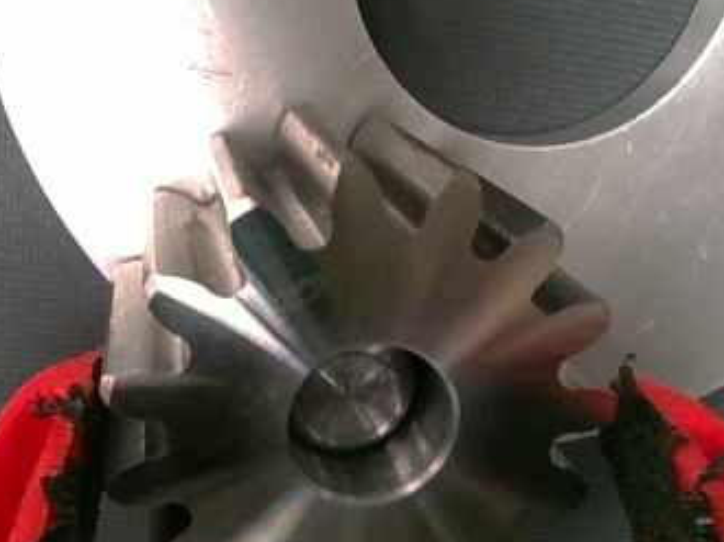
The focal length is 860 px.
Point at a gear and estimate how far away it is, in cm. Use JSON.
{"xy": [343, 385], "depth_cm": 8.4}
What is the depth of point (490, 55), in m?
0.11
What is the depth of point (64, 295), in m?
0.11
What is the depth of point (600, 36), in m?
0.11
